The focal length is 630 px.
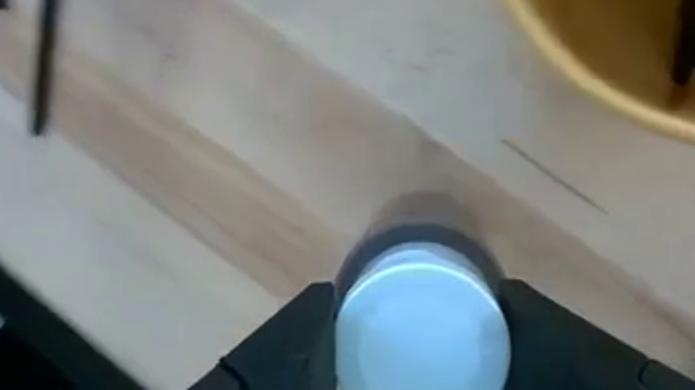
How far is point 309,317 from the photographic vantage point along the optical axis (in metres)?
0.089

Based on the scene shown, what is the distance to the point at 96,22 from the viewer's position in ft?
0.751

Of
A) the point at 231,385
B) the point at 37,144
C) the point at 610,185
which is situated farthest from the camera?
the point at 37,144

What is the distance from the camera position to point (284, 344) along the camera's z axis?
0.079 metres

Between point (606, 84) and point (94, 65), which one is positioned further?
point (94, 65)

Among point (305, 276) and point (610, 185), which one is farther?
point (305, 276)

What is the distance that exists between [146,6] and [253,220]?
0.083 m

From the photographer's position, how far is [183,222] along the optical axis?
0.743 feet

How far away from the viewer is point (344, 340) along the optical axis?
93mm

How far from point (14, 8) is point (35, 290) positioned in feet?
0.353

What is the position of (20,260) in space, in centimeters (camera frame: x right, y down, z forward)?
(-12.9, 2.6, 25.2)

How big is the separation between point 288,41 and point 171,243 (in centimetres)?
8.3

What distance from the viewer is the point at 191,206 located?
0.225 meters

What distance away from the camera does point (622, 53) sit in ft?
0.571

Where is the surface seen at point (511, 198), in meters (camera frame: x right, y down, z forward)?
(0.050, 0.001, 0.190)

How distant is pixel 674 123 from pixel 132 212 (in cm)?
19.4

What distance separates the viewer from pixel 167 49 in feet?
0.725

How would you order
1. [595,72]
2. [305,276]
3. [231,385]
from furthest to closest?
[305,276] > [595,72] > [231,385]

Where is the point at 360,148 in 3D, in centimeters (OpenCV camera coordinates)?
(0.4, -1.5, 20.3)

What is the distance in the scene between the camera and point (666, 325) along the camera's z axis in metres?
0.179

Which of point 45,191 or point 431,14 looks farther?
point 45,191

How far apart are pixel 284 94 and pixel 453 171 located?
6.1cm

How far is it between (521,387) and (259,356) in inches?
1.56
